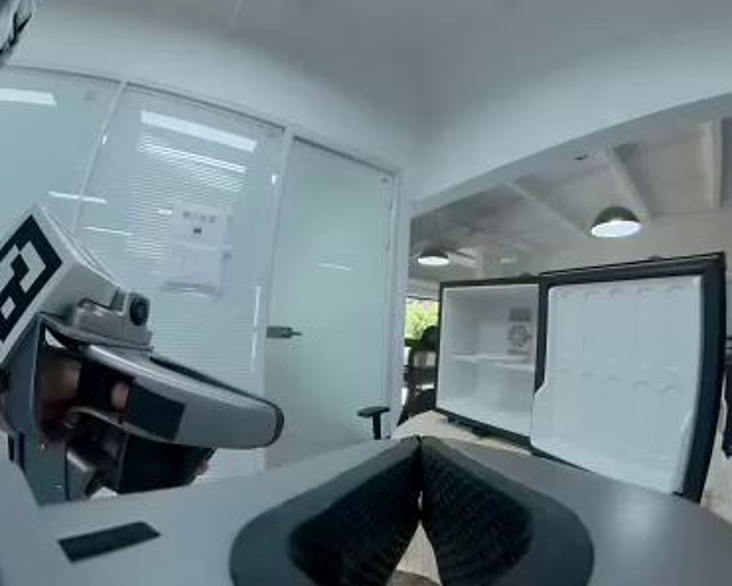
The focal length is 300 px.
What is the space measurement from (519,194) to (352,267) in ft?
10.95

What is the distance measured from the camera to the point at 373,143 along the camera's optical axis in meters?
2.27

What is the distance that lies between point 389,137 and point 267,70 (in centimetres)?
107.7

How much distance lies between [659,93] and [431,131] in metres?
1.83

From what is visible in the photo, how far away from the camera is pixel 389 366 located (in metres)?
2.25

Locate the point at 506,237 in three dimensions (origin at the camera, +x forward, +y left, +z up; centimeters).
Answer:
(482.5, -244.4, 99.9)

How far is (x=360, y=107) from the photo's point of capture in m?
2.21

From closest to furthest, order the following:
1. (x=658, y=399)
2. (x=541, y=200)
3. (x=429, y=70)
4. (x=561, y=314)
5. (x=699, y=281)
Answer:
(x=699, y=281) → (x=658, y=399) → (x=561, y=314) → (x=429, y=70) → (x=541, y=200)

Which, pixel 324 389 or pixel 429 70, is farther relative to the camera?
pixel 429 70

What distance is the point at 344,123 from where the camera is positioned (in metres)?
2.13

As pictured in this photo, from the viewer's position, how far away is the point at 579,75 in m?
1.26

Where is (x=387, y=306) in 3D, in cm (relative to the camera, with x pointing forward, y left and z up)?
(231.2, -16.5, -10.7)

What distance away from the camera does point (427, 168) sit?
2406mm

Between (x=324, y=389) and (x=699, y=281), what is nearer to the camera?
(x=699, y=281)

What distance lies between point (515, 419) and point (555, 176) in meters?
4.02

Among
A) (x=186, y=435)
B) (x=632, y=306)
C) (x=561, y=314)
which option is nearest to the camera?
(x=186, y=435)

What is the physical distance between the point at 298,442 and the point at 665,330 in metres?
2.03

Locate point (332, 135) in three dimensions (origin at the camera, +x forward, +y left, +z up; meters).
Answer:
(2.083, 0.274, 1.158)

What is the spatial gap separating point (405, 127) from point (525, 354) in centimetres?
229.3

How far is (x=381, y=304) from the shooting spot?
2291 millimetres

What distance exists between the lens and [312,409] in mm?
1951

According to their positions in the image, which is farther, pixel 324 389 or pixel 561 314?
pixel 324 389

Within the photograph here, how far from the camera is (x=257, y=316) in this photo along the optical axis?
5.870 ft
